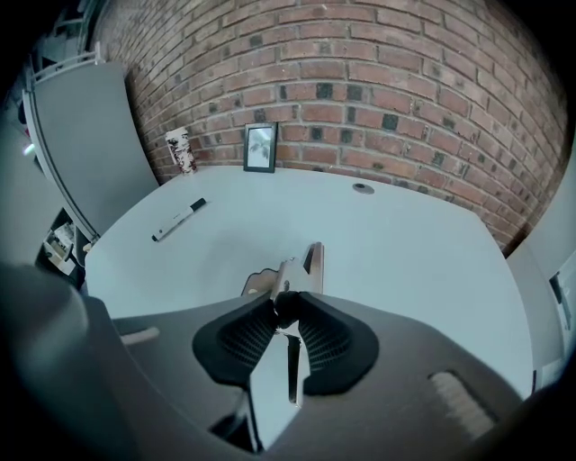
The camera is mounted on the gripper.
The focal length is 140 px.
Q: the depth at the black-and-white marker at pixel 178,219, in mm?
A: Roughly 246mm from the viewpoint.
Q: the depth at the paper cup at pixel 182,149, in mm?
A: Roughly 393mm from the viewpoint.
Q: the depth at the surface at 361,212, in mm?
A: Roughly 253mm from the viewpoint.
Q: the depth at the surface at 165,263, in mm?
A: Roughly 184mm from the viewpoint.
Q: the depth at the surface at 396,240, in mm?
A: Roughly 197mm from the viewpoint.
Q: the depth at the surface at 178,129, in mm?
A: Roughly 358mm from the viewpoint.
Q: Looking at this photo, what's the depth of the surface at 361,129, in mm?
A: About 283mm.
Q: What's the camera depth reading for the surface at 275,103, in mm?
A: About 305mm.
